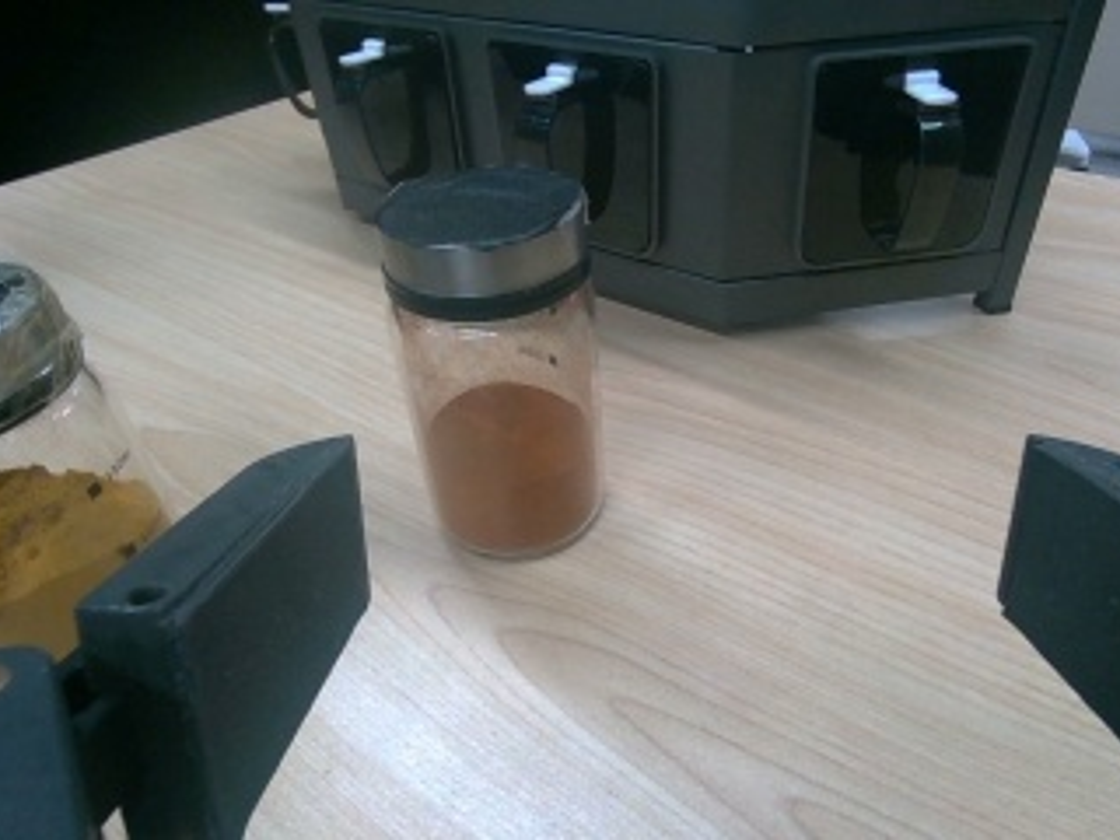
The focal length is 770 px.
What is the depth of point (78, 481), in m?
0.21
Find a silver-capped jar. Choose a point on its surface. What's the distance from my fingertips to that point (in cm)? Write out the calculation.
Where the fingertips would meet: at (679, 464), depth ≈ 11.2 cm
Silver-capped jar: at (481, 225), depth ≈ 22.0 cm
Ahead = object depth - fingertip depth = 22.0 - 11.2 = 10.8 cm
Right of the fingertips ≈ -4.8 cm
Down from the fingertips ≈ -6.3 cm
Distance = √(ahead² + right² + down²) = √(10.8² + (-4.8)² + (-6.3)²) = 13.4 cm
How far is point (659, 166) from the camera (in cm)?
35.9
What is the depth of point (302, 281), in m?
0.47
